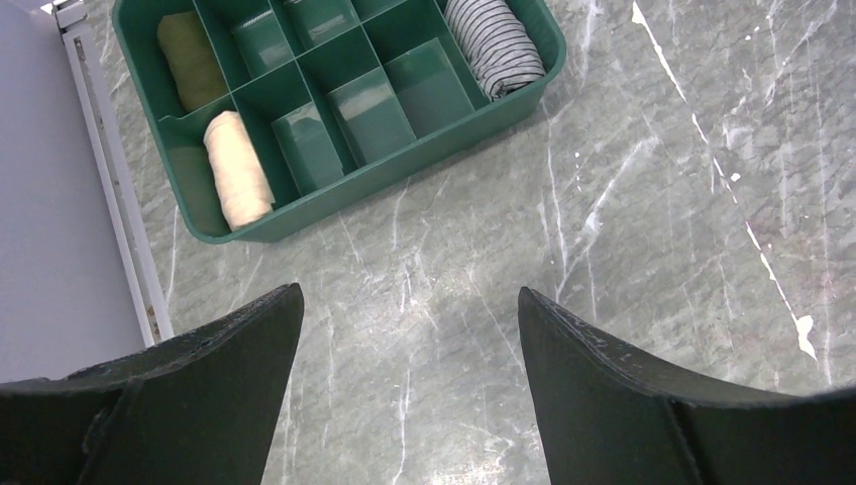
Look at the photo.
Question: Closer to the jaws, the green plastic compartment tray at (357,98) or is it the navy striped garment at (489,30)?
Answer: the navy striped garment

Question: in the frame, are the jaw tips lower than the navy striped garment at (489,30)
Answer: yes

